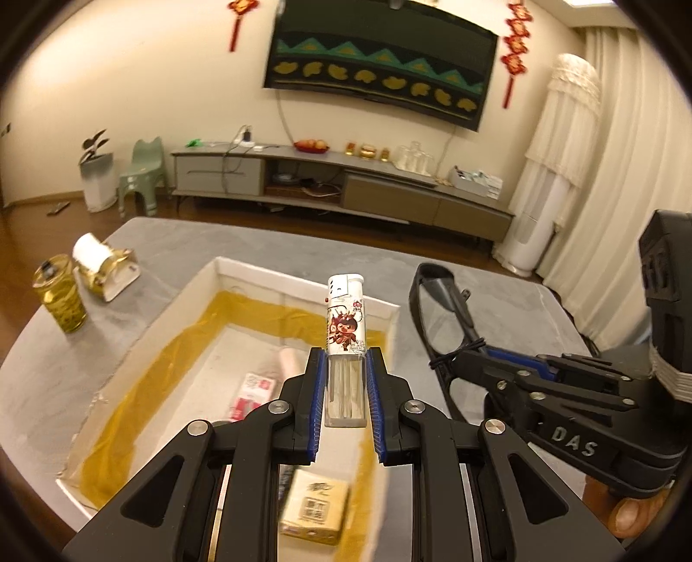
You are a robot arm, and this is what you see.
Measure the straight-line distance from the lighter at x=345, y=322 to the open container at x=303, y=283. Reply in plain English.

The distance is about 0.16 m.

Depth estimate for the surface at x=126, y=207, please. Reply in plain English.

It's 1.50 m away.

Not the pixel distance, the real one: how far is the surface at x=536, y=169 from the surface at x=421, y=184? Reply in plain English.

Around 0.87 m, point to point.

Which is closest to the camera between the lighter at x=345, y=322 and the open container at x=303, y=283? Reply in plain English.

The lighter is closest.

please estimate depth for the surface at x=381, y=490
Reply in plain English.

Around 0.14 m.

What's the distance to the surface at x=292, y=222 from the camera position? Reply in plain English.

It's about 1.65 m away.

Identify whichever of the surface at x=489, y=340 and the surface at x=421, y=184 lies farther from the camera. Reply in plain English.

Looks like the surface at x=421, y=184.

